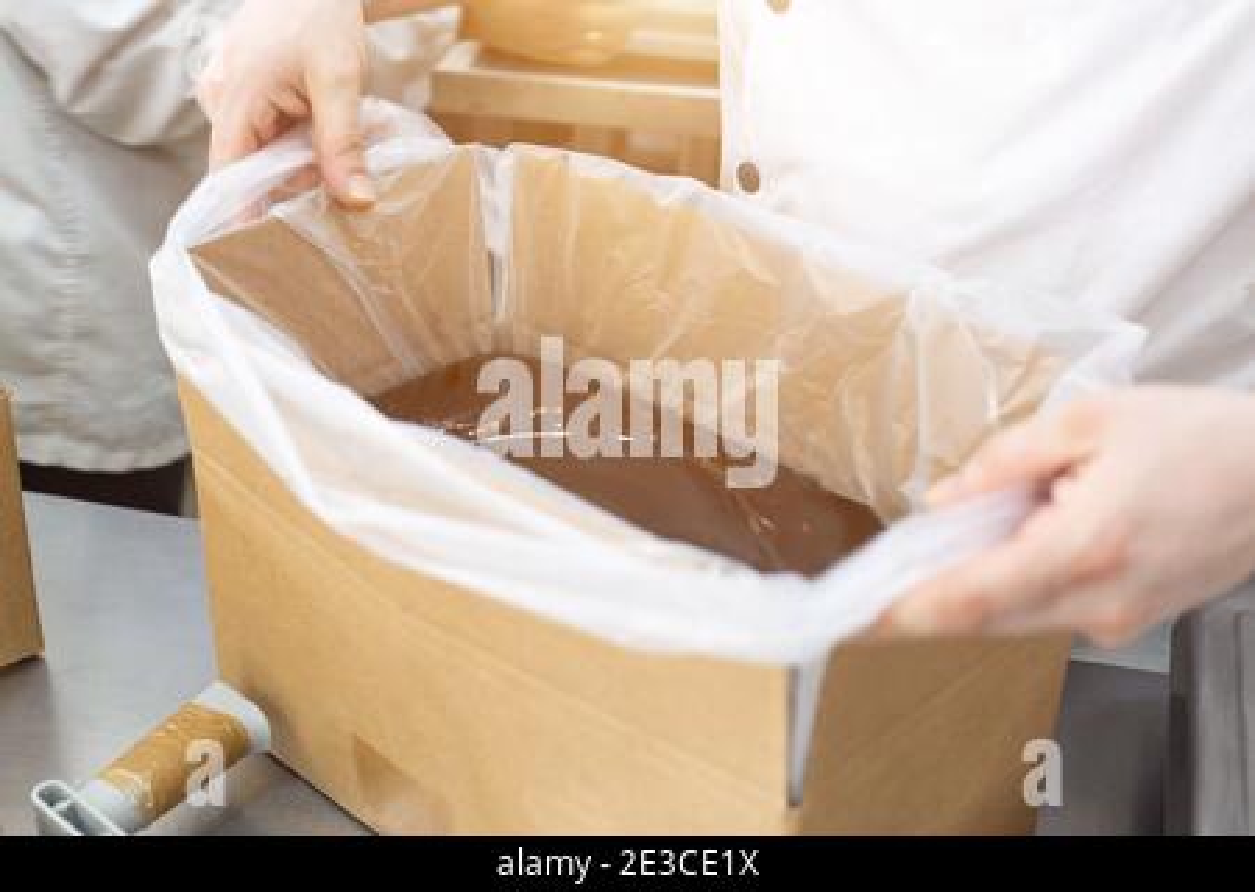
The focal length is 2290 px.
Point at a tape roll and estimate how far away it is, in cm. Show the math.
Position in the image: (174, 756)
Edges: (121, 793), (235, 717)
Span in pixels = √((235 − 121)² + (793 − 717)²) = 137 px
Actual span ≈ 5.8 cm
Distance = focal length × actual span / span in pixels = 2290 × 5.8 / 137 = 96.9 cm
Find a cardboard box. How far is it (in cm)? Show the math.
Position in the image: (550, 687)
Edges: (182, 386), (1019, 779)
Span in pixels = √((1019 − 182)² + (779 − 386)²) = 925 px
Actual span ≈ 37.6 cm
Distance = focal length × actual span / span in pixels = 2290 × 37.6 / 925 = 93.1 cm
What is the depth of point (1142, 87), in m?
1.052
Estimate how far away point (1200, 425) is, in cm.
81.3
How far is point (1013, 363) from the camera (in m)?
0.969
